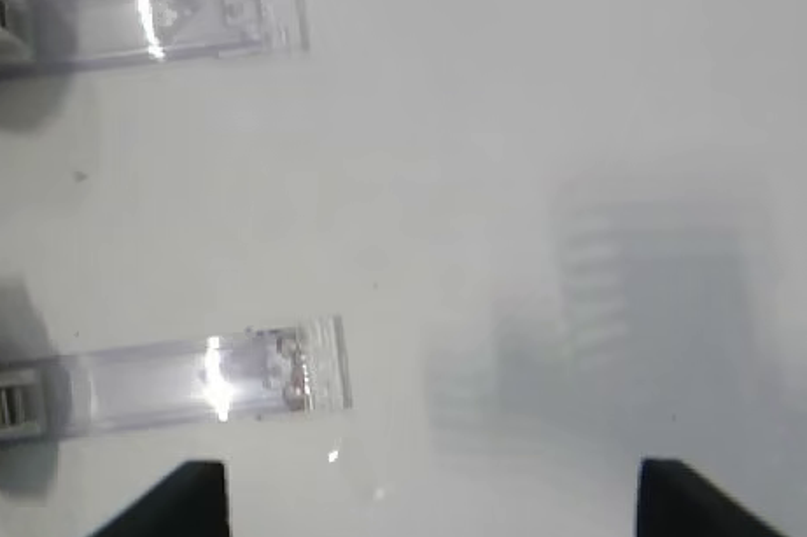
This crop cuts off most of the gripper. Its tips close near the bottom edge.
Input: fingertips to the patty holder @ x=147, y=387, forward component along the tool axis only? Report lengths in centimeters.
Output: Still 21.0 cm.
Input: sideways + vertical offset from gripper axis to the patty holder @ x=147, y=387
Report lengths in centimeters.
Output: Go 11.4 cm left and 7.7 cm down.
